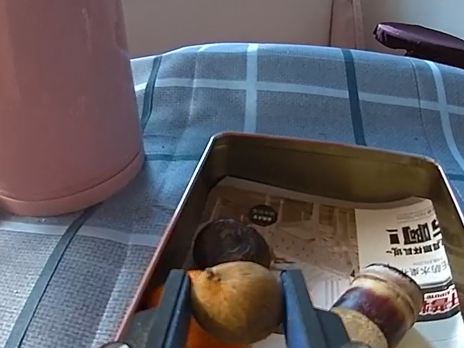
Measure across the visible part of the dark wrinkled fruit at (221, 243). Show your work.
Actual span ≈ 3.8 cm
Edges: (192, 244), (267, 242)
Apparent span = √((267 − 192)² + (244 − 242)²) = 75 px
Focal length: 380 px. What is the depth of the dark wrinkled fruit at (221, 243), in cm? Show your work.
Depth = focal length × actual span ÷ apparent span = 380 × 3.8 ÷ 75 = 19.3 cm
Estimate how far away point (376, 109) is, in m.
0.358
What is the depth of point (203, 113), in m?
0.358
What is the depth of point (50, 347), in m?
0.158
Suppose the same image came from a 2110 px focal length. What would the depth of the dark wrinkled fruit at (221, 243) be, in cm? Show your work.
Depth = focal length × actual span ÷ apparent span = 2110 × 3.8 ÷ 75 = 106.9 cm
